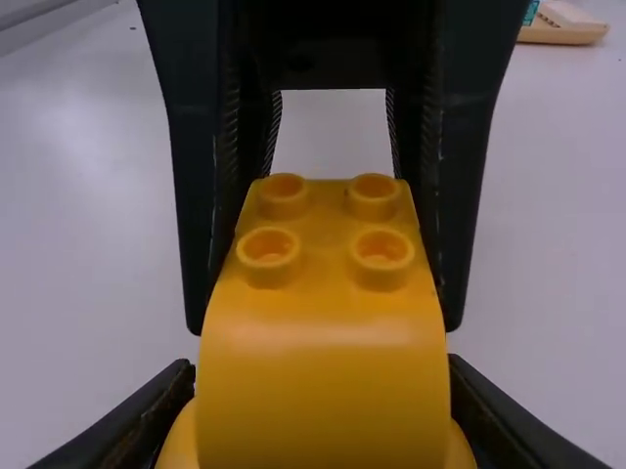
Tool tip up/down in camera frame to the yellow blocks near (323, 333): Up
